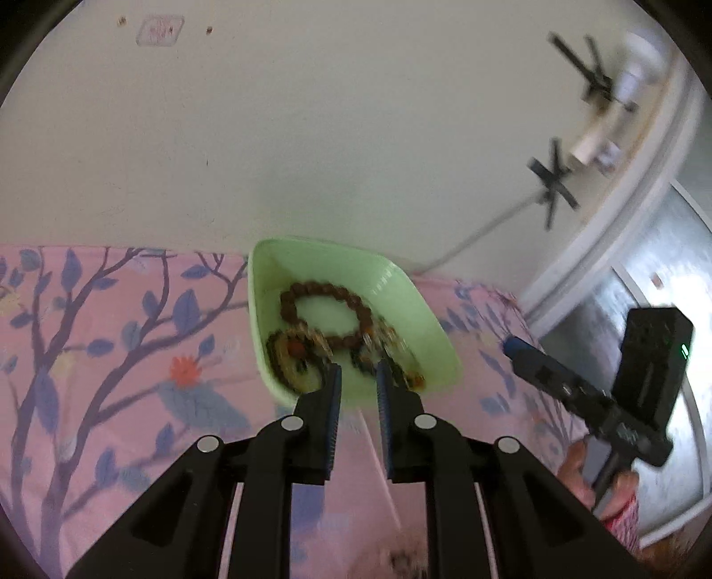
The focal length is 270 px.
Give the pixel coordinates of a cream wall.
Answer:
(312,134)

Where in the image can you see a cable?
[517,209]

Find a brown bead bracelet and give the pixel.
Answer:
(329,312)

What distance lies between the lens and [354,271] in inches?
11.91

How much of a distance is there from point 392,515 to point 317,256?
24.9 cm

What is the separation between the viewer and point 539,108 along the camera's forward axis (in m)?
0.208

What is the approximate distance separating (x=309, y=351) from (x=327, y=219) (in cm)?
13.2

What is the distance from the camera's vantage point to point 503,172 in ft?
0.911

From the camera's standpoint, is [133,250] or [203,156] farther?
[133,250]

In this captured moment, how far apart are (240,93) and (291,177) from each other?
9.0 cm

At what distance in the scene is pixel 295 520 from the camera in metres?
0.133

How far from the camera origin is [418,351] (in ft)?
0.876

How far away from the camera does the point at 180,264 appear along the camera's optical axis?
0.227 m

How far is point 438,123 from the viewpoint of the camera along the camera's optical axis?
0.691 ft

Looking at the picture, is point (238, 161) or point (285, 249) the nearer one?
point (238, 161)

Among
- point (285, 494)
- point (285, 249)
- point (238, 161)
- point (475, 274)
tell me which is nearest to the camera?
point (285, 494)

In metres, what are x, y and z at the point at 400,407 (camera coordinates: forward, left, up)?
(0.087, -0.015, -0.035)

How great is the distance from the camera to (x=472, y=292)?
457mm

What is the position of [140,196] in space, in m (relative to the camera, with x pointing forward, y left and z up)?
(0.168, 0.188, 0.093)

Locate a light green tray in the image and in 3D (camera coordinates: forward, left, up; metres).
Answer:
[312,263], at (0.279, 0.046, 0.041)

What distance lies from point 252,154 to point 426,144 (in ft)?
0.529
